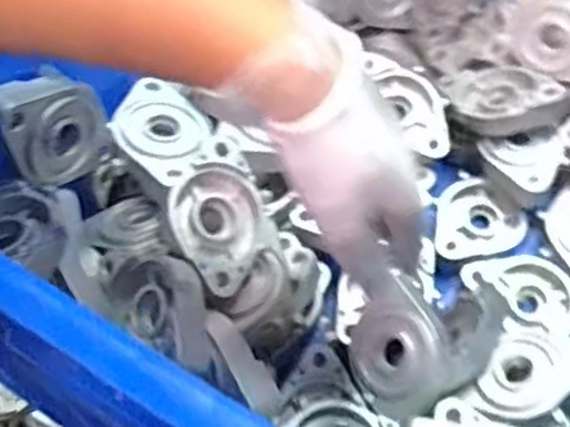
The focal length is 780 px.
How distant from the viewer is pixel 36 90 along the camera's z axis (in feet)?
1.452

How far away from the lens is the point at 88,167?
1.623ft

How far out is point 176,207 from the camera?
1.598 feet

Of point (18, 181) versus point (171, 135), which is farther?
point (171, 135)

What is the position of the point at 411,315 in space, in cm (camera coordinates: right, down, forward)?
(8.1, 6.6, 49.6)

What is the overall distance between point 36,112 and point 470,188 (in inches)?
13.13

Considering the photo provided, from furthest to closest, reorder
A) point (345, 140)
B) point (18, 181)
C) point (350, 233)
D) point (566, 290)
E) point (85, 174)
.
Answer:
point (566, 290) > point (85, 174) > point (18, 181) > point (350, 233) > point (345, 140)

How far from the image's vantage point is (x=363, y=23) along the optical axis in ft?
2.069

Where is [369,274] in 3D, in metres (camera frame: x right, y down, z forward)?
(0.043, 0.031, 0.392)

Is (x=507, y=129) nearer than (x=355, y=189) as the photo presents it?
No

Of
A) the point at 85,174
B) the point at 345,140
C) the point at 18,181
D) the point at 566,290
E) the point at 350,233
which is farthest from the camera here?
the point at 566,290

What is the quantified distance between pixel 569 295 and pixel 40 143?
377 millimetres

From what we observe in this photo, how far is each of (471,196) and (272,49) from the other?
33.5 centimetres

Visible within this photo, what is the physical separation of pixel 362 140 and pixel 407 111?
30.1cm

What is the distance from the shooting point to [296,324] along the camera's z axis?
0.515m

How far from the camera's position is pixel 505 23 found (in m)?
0.627

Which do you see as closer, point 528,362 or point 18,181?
point 18,181

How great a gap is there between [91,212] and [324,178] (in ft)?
0.751

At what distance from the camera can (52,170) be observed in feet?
1.563

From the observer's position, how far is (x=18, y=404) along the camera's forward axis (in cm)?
94.9

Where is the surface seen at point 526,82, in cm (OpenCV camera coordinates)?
(19.1, -10.3, 60.6)

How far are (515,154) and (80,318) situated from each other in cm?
41.5

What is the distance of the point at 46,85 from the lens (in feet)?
1.468
